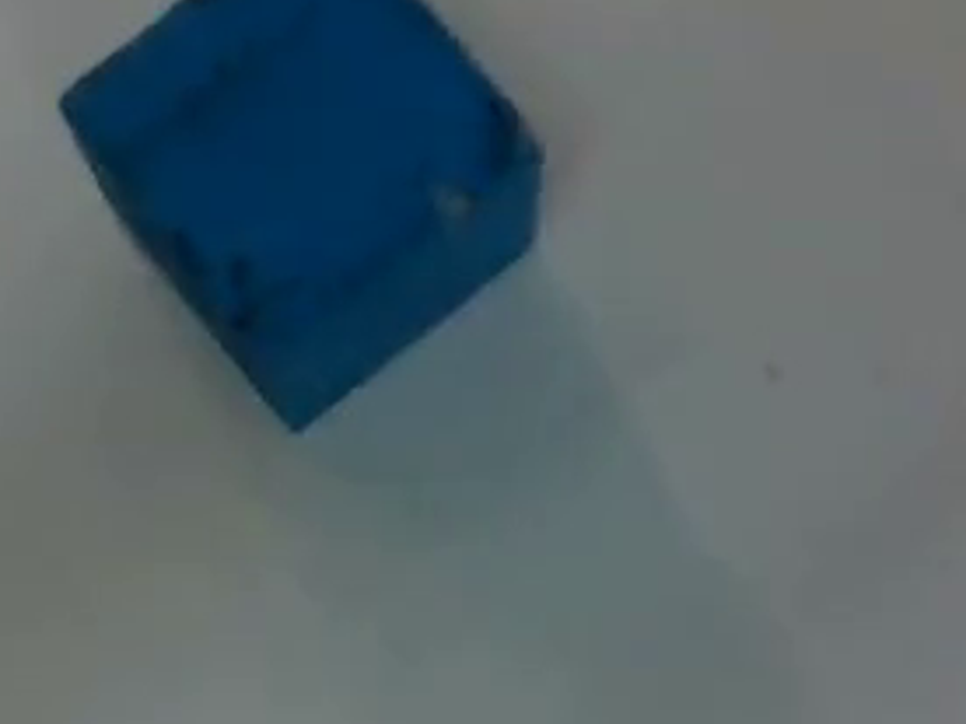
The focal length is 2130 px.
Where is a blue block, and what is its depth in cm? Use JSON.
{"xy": [309, 155], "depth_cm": 29.0}
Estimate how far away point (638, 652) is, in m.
0.33
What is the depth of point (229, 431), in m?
0.34
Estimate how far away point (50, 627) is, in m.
0.33
